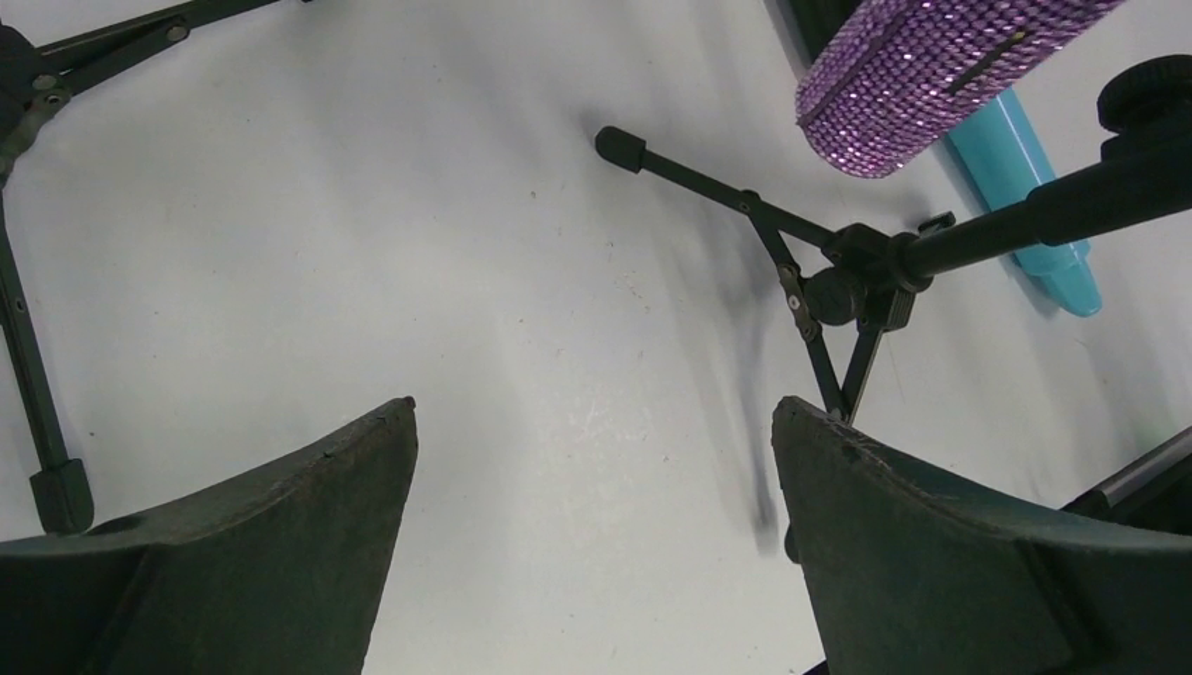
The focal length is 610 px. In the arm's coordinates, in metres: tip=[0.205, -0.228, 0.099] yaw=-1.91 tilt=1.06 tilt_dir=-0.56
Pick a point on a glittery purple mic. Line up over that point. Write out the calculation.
Glittery purple mic: pixel (921, 56)
Going straight down, the gripper lands at: (511, 420)
Error right in the picture ≈ 0.054 m
Error up in the picture ≈ 0.074 m
Picture right, in the arm's axes = (cos(yaw), sin(yaw)) = (cos(-1.91), sin(-1.91)) = (-0.333, -0.943)
Picture up, in the arm's axes = (-sin(yaw), cos(yaw)) = (0.943, -0.333)
Move = error right · picture right + error up · picture up = 0.054 · (-0.333, -0.943) + 0.074 · (0.943, -0.333) = (0.052, -0.076) m
Goal = tip + move = (0.205, -0.228) + (0.052, -0.076) = (0.257, -0.304) m
Distance to move = √(0.052² + (-0.076)²) = 0.092 m
Lined up before the move (within 0.02 m)? 0.092 ≥ 0.02, so no
